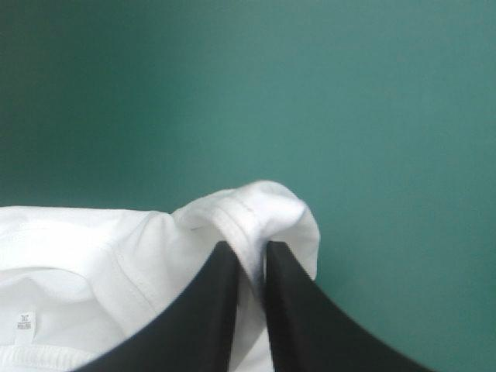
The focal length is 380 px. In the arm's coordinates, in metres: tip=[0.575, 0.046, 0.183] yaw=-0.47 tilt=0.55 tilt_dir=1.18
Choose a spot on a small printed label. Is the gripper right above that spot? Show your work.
Small printed label: pixel (25, 324)
Where the gripper would land: (251, 268)
Offset right in the image ≈ -0.112 m
Offset up in the image ≈ -0.033 m
Image right, in the arm's axes = (cos(yaw), sin(yaw)) = (cos(-0.47), sin(-0.47)) = (0.892, -0.453)
Image up, in the arm's axes = (-sin(yaw), cos(yaw)) = (0.453, 0.892)
Move = offset right × image right + offset up × image up = -0.112 × (0.892, -0.453) + (-0.033) × (0.453, 0.892) = (-0.115, 0.021) m
Goal = tip + move = (0.575, 0.046) + (-0.115, 0.021) = (0.460, 0.067) m
Length of the move = √((-0.115)² + 0.021²) = 0.117 m
Lined up (within 0.02 m)? 0.117 ≥ 0.02, so no
